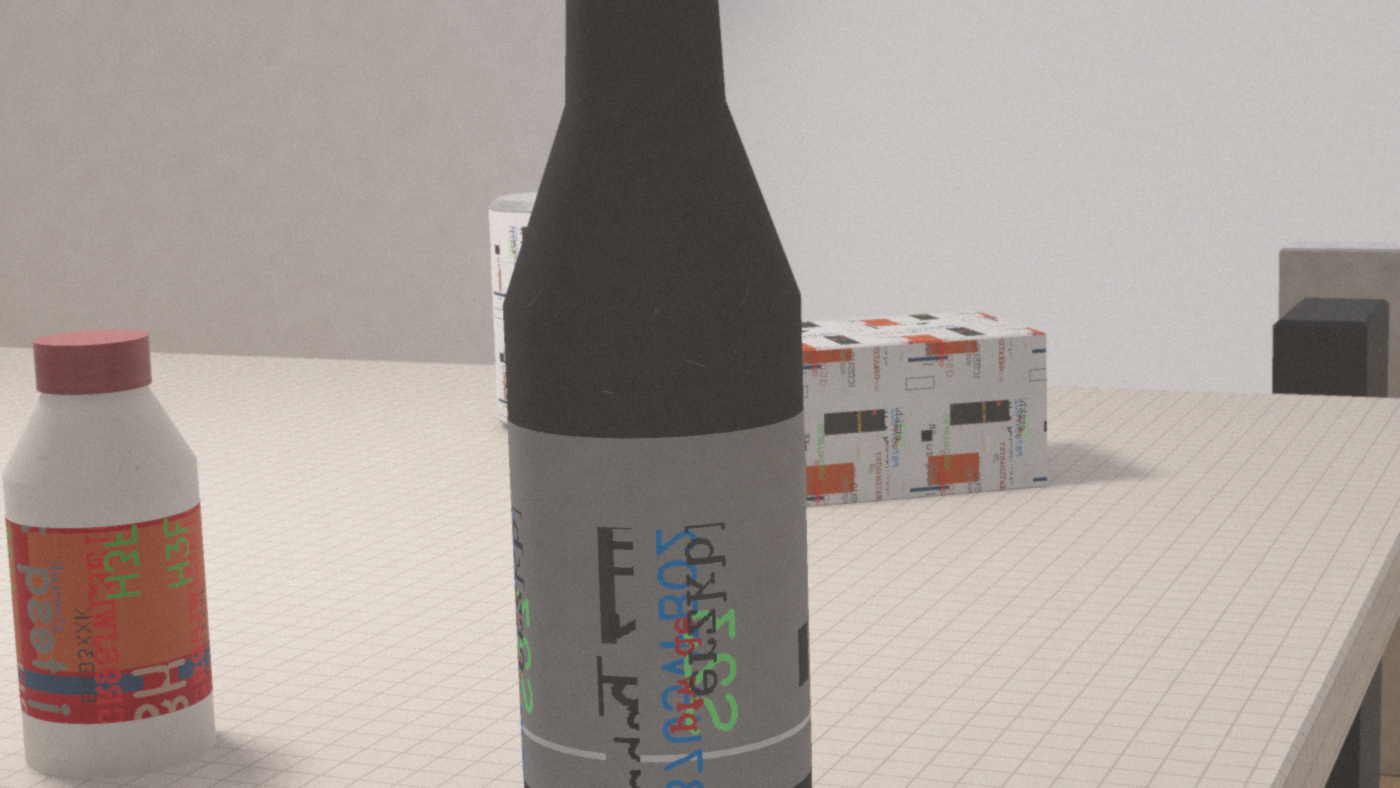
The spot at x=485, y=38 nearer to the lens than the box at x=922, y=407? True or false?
false
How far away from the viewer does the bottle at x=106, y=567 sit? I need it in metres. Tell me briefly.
It's 0.593 metres away.
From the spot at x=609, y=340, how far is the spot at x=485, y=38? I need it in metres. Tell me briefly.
Roughly 5.046 metres in a straight line.
